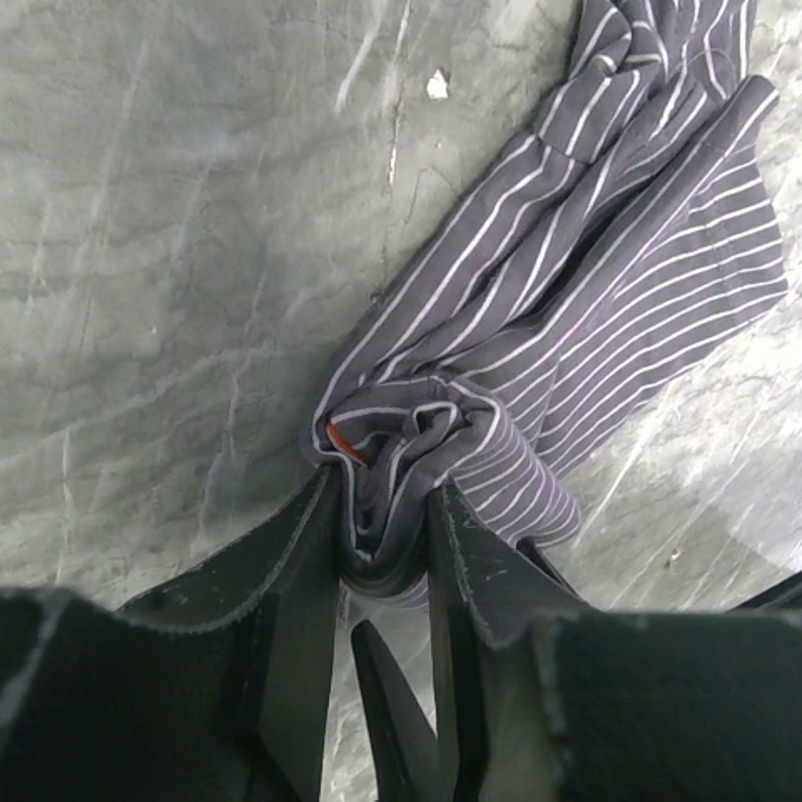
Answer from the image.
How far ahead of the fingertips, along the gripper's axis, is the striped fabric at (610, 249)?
4.8cm
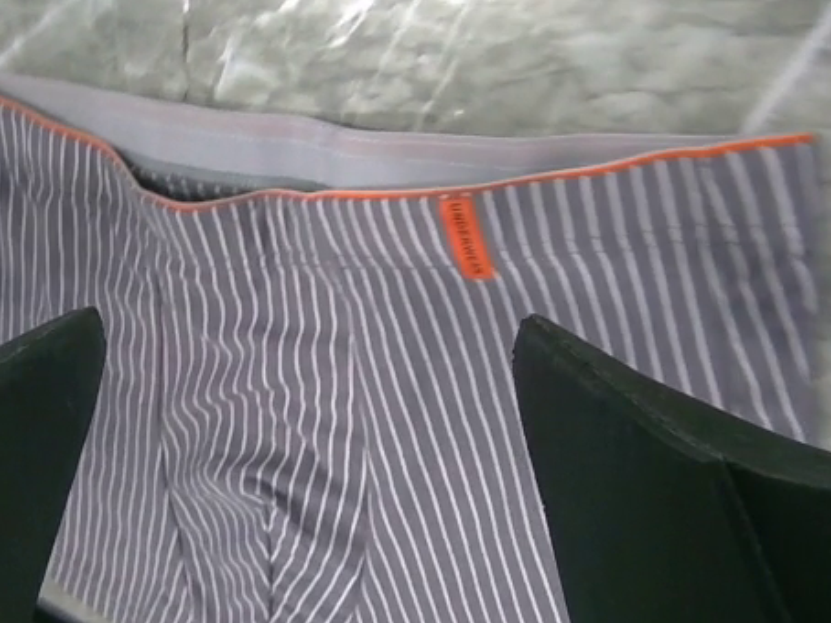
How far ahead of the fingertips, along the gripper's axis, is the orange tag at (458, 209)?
6.0cm
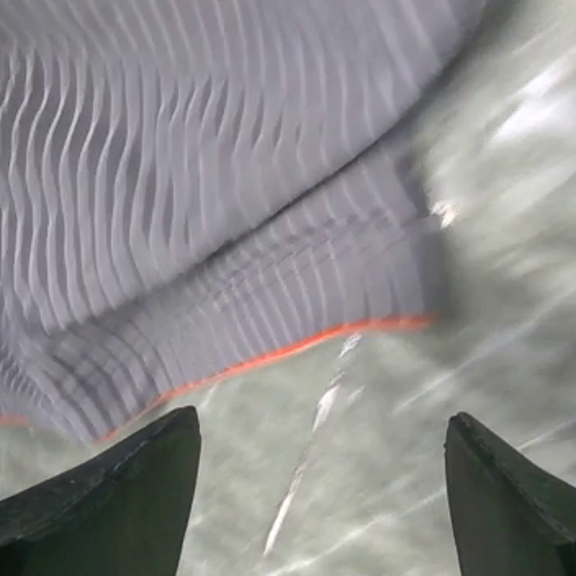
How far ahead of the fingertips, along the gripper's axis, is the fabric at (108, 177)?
7.8cm
